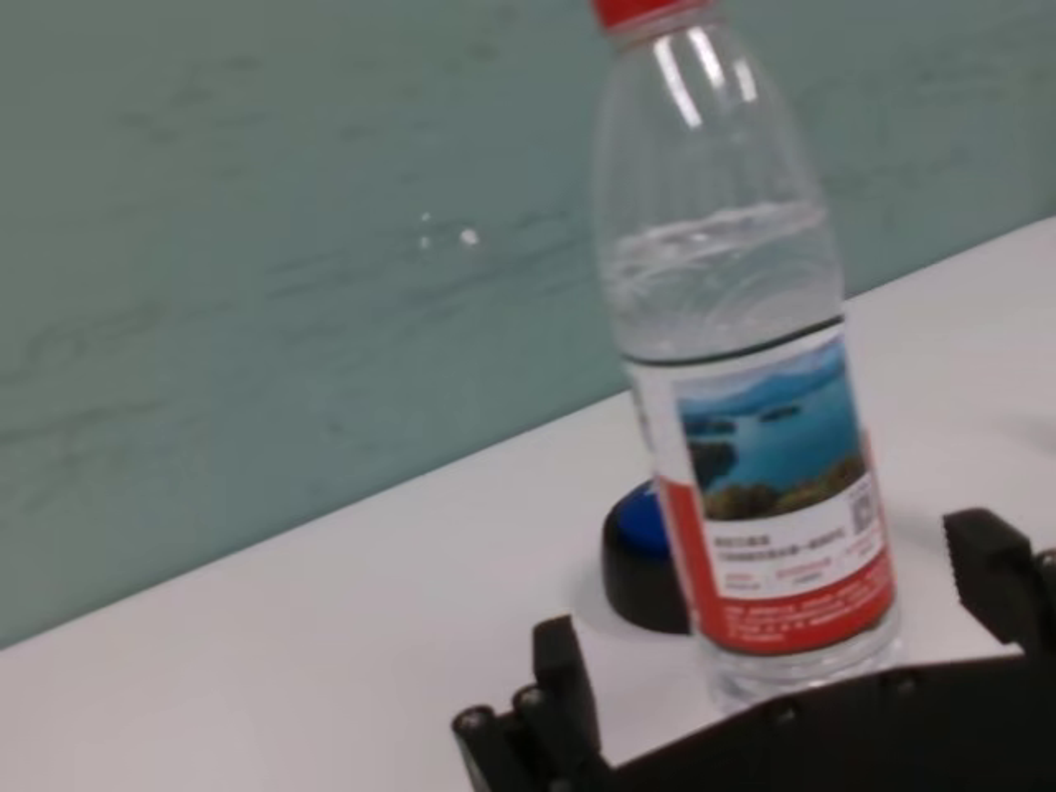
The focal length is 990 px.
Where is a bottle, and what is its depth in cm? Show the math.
Pixel: (713, 240)
Endpoints: (625, 365), (841, 307)
Size in pixels = √((841 − 625)² + (365 − 307)²) = 224 px
Physical size ≈ 5.7 cm
Depth = focal length × physical size / size in pixels = 990 × 5.7 / 224 = 25.2 cm
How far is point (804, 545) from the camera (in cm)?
26.5
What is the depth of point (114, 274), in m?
0.50
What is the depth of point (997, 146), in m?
0.71
